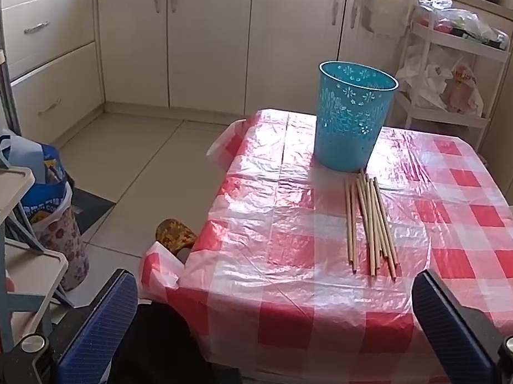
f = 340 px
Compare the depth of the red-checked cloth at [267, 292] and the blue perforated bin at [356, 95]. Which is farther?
The blue perforated bin

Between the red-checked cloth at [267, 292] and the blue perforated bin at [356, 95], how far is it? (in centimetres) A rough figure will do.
Approx. 31 centimetres

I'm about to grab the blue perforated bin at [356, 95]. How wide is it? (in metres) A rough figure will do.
Approx. 0.11 metres

